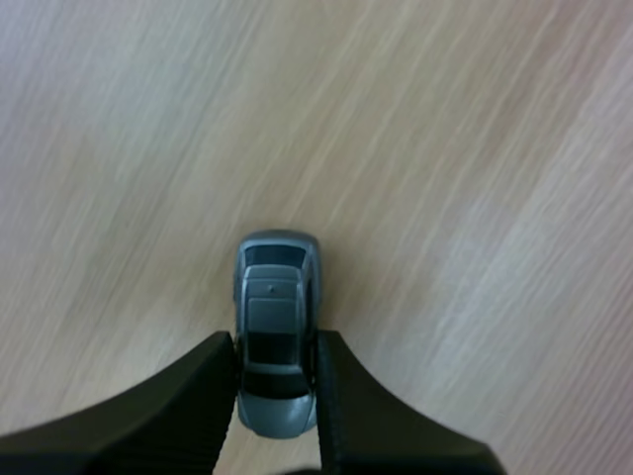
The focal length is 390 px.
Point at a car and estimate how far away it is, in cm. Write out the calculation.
Location: (278, 261)
Edges: (235, 333), (316, 333)
Size in pixels = 316 − 235 = 81 px
Physical size ≈ 2.3 cm
Distance from the camera = focal length × physical size / size in pixels = 390 × 2.3 / 81 = 11.1 cm
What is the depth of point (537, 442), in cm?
13.9
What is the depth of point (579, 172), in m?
0.126
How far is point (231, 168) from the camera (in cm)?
12.5
